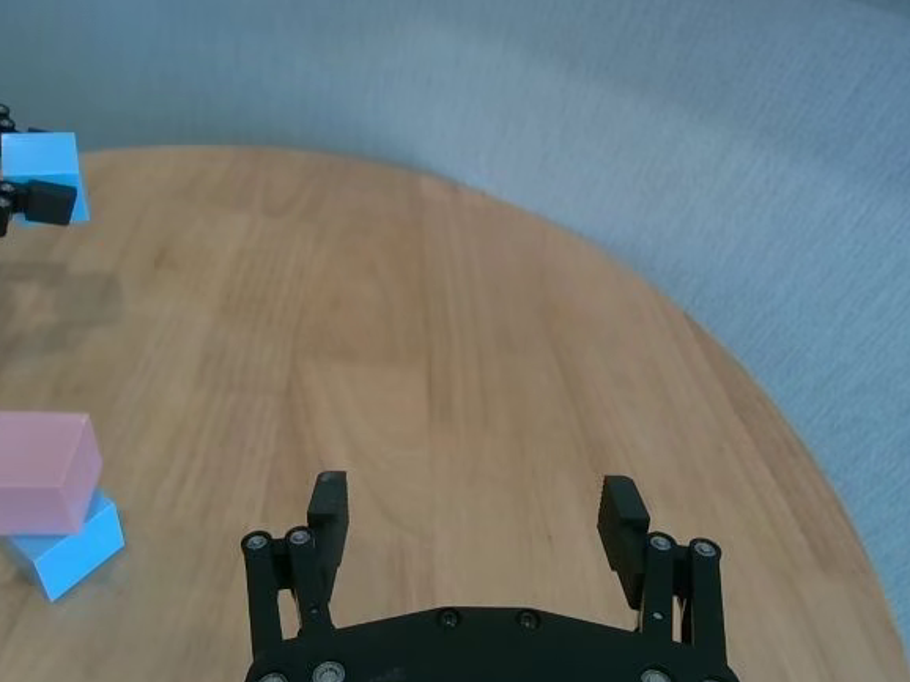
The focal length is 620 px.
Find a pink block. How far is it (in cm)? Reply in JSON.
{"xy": [32, 471], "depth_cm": 19.6}
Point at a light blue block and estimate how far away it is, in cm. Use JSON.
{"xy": [66, 548], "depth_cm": 21.5}
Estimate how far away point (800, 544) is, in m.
0.314
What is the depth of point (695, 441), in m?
0.355
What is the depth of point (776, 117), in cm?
41.0
